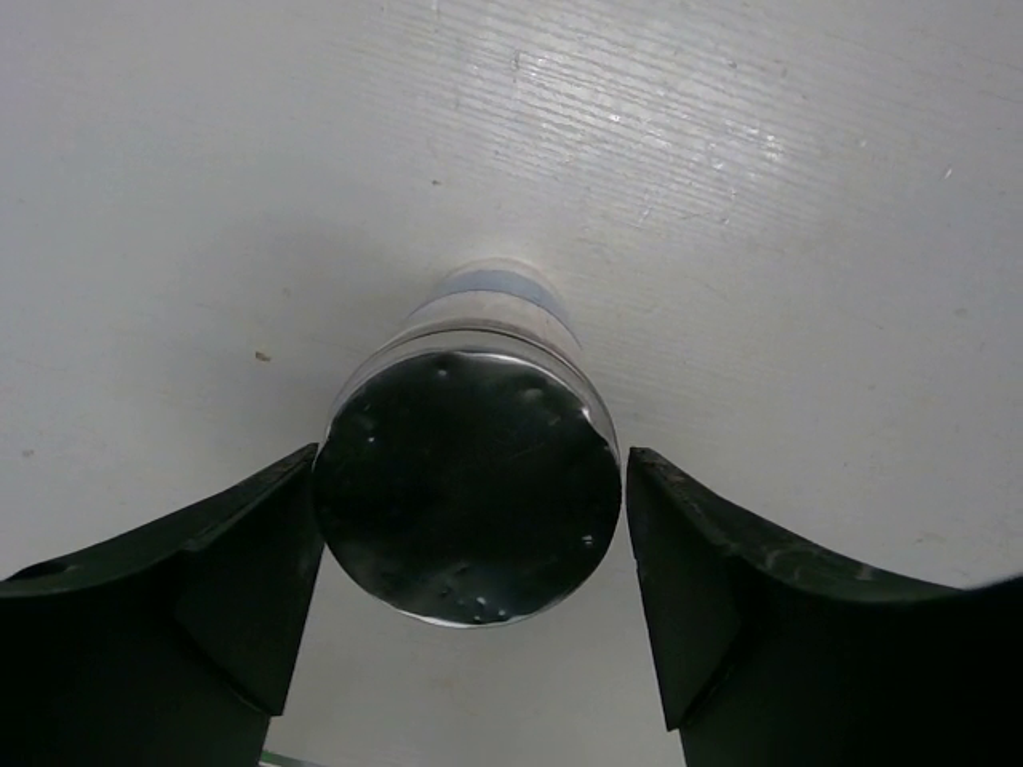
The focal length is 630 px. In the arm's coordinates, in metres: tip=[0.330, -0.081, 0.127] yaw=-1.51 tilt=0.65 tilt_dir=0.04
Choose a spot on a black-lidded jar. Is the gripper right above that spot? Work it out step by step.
Black-lidded jar: pixel (467, 475)
Going straight down, the gripper lands at: (476, 460)
Error right in the picture: about 0.000 m
Error up in the picture: about 0.010 m (as if seen from straight overhead; perspective puts the point's pixel below the landing spot)
Picture right, in the arm's axes = (cos(yaw), sin(yaw)) = (cos(-1.51), sin(-1.51)) = (0.061, -0.998)
Picture up, in the arm's axes = (-sin(yaw), cos(yaw)) = (0.998, 0.061)
Move = error right * picture right + error up * picture up = 0.000 * (0.061, -0.998) + 0.010 * (0.998, 0.061) = (0.010, 0.001) m
New position = tip + move = (0.330, -0.081) + (0.010, 0.001) = (0.340, -0.080) m
Distance to move = sqrt(0.010^2 + 0.001^2) = 0.010 m
Lined up (within 0.02 m)? 0.010 < 0.02, so yes
